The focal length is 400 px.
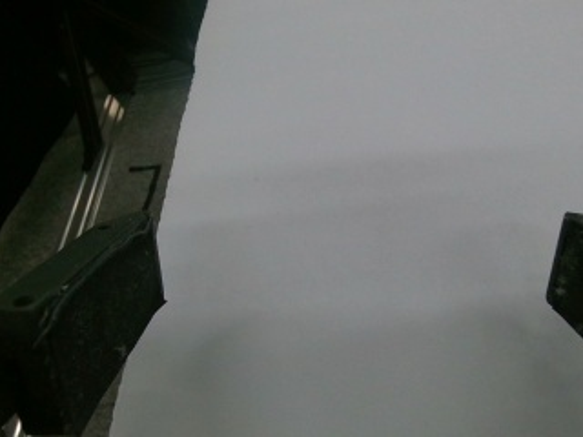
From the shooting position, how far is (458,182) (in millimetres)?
144

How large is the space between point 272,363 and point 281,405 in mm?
13

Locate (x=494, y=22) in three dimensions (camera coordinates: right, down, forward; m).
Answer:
(0.099, -0.095, 0.185)

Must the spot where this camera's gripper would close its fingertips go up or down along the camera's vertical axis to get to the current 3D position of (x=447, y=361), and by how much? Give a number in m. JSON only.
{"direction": "down", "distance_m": 0.035}

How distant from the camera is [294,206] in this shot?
0.155m

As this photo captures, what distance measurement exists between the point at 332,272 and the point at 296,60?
0.119 m

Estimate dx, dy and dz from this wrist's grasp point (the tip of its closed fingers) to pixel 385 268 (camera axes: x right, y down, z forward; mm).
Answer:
(16, 10, 21)

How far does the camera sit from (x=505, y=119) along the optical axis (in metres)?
0.155

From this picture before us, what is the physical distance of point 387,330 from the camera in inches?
4.85

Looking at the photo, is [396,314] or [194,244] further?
[194,244]

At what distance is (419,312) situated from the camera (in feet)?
0.406

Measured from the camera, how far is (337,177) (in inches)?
6.21

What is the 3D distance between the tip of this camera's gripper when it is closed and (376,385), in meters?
0.043

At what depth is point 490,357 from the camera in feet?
0.369

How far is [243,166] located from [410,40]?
0.105 m

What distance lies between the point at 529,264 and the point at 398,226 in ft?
0.144

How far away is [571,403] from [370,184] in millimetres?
93

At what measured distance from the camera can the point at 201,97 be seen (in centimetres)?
20.1

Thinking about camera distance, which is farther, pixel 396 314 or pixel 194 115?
pixel 194 115

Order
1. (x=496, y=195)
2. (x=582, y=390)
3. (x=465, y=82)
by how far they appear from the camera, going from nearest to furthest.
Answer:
(x=582, y=390), (x=496, y=195), (x=465, y=82)

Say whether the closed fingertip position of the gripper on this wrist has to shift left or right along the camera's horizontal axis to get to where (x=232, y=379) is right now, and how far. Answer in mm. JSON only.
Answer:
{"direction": "left", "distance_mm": 35}

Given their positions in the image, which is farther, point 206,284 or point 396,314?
point 206,284

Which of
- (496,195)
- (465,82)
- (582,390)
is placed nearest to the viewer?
(582,390)

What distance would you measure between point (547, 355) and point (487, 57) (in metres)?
0.132

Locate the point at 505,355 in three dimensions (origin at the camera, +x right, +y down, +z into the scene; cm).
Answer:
(6.3, 4.0, 11.2)

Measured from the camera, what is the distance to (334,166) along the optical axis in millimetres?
161

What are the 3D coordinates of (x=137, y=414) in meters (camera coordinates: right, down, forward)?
(-0.049, 0.062, 0.127)
